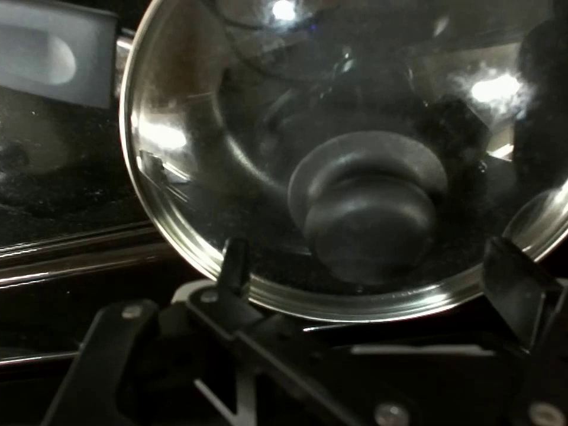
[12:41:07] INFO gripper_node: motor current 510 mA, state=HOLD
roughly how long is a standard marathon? About 42.2 km
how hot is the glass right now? Can't tell its temperature from a photo.
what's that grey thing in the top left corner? It's a dark grey handle with a lighter rounded patch on it.
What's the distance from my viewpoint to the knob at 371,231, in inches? about 5 inches
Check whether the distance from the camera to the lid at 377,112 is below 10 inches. yes
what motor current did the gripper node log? 510 mA
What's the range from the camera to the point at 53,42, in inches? about 6 inches
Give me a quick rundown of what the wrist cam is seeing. A round glass lid with a shiny metal rim and a black knob fills most of the view, with bright light reflections on the glass. A dark grey handle shows at the upper left, over a glossy black surface. Black gripper parts with visible screws run along the bottom.
